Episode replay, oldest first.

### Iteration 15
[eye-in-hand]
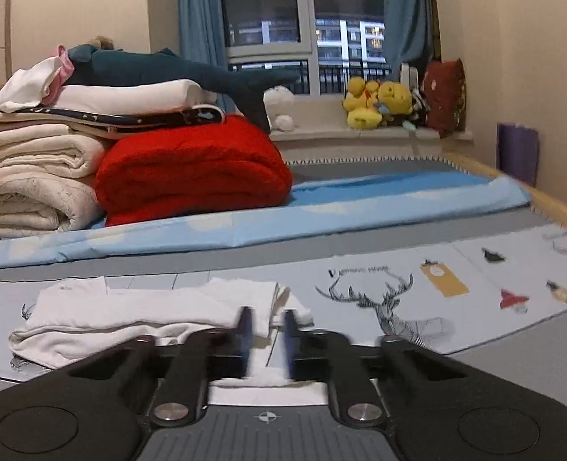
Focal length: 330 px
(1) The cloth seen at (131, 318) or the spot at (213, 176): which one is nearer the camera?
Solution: the cloth seen at (131, 318)
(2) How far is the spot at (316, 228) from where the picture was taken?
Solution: 79.6 centimeters
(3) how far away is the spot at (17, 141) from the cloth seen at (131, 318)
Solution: 87.6 centimeters

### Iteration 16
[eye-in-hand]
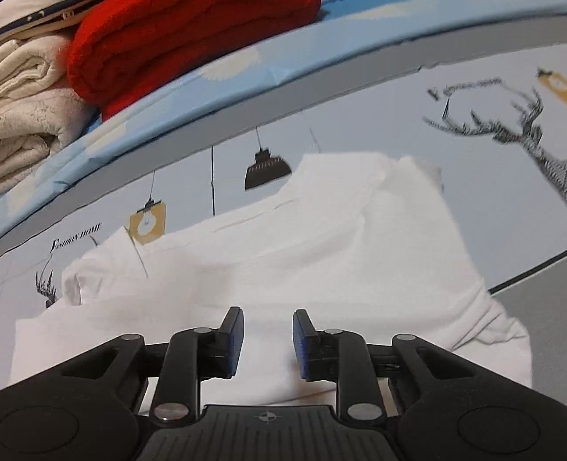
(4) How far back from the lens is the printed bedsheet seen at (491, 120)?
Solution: 31.9 centimeters
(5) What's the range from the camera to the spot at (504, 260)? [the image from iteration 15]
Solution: 61.0 centimeters
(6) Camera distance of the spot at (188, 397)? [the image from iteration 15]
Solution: 6.1 centimeters
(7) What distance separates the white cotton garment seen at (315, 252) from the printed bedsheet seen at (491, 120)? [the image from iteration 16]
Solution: 26.7 centimeters
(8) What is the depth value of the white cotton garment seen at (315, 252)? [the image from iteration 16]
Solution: 29.8 centimeters
